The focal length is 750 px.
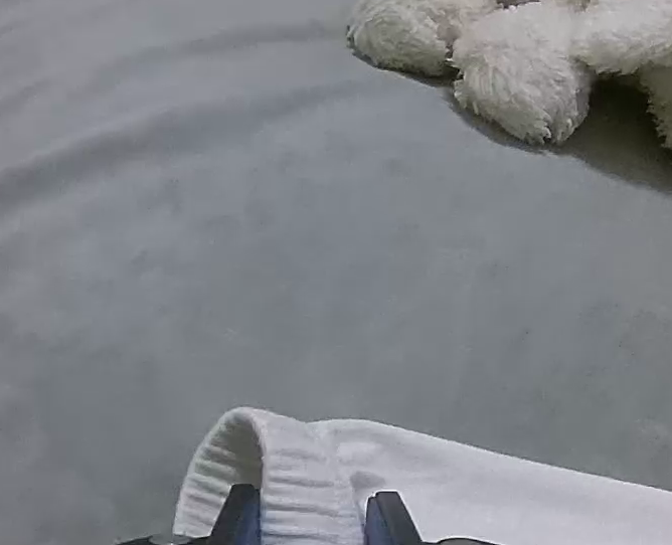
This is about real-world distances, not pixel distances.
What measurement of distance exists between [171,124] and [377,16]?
0.139 meters

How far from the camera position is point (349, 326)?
21.8 cm

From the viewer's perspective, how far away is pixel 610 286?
25.2cm

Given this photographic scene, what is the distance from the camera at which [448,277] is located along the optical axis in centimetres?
24.3

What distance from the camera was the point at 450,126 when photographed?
0.326 meters

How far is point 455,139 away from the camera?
0.318m

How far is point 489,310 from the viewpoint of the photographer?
23.2 centimetres

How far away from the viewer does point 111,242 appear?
23.4 cm

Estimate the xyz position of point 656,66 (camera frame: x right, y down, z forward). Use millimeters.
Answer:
(143, -94, 306)

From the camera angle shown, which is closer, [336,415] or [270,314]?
[336,415]

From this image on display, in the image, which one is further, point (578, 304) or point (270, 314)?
point (578, 304)

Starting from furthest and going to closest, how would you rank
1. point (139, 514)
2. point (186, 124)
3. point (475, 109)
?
point (475, 109)
point (186, 124)
point (139, 514)

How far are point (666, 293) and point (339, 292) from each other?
0.121m

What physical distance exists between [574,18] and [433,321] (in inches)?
7.76

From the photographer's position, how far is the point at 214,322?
0.694 feet

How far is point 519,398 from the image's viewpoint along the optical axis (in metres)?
0.204

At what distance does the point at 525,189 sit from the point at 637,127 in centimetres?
10.5

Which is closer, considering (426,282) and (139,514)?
(139,514)

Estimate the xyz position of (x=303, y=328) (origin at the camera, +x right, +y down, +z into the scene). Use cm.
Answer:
(-0.9, 1.6, 21.5)

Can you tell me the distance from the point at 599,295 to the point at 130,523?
0.559 feet

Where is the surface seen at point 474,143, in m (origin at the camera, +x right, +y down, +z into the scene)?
(0.060, -0.056, 0.317)

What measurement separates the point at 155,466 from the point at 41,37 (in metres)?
0.285

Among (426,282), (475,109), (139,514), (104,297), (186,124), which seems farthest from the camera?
(475,109)
